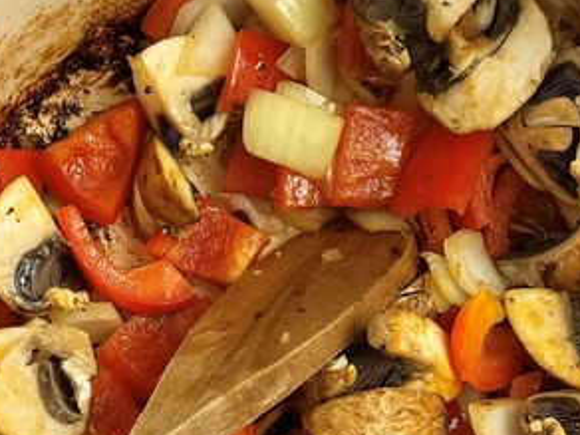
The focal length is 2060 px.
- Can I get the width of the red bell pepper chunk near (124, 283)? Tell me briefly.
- Probably around 14 mm.
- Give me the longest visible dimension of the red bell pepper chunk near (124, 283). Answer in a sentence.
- That's around 36 mm.
